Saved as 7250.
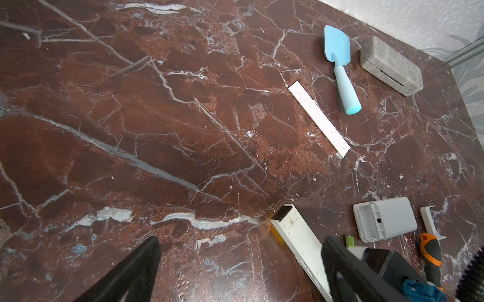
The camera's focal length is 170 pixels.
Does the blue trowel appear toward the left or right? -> Right
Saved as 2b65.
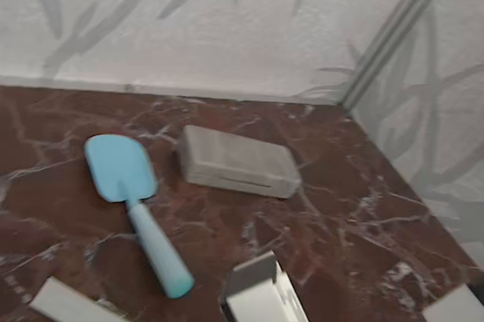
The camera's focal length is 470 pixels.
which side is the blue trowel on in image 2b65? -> Left
